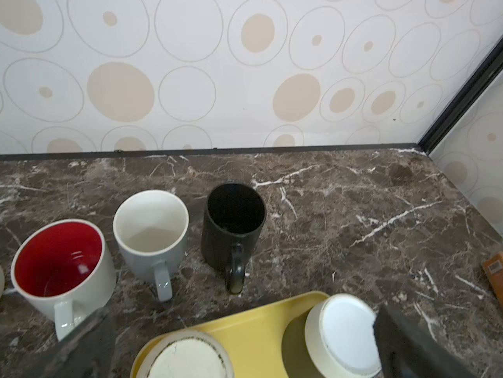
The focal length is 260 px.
If this photo were rotated a quarter turn clockwise, would the grey mug at <151, 218> end up below or above the black mug at <234, 209>?
a) above b) below
Answer: a)
If a sideways scanning beam hits the grey mug at <151, 218> after the black mug at <234, 209>, is it travelling toward the left or right?
a) right b) left
Answer: b)
